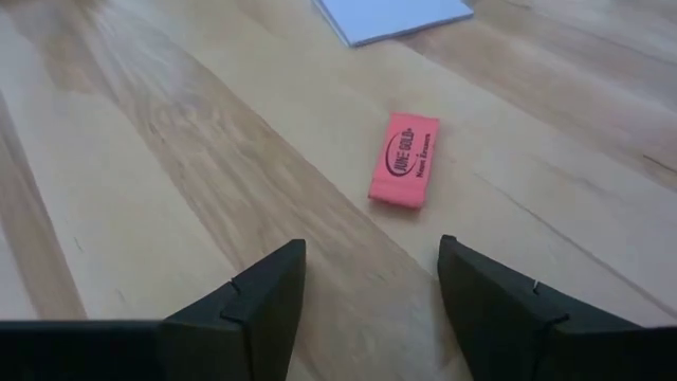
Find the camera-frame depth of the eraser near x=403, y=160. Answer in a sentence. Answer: Seen from the camera, the eraser near x=403, y=160 lies at a depth of 11.9 centimetres.
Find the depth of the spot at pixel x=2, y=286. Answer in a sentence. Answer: Seen from the camera, the spot at pixel x=2, y=286 lies at a depth of 10.7 centimetres.
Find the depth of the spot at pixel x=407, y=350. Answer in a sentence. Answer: Seen from the camera, the spot at pixel x=407, y=350 lies at a depth of 9.1 centimetres.
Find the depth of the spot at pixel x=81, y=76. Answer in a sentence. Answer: Seen from the camera, the spot at pixel x=81, y=76 lies at a depth of 16.5 centimetres.
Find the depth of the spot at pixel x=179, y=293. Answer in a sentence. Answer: Seen from the camera, the spot at pixel x=179, y=293 lies at a depth of 10.3 centimetres.
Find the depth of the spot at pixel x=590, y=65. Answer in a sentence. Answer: Seen from the camera, the spot at pixel x=590, y=65 lies at a depth of 15.1 centimetres.
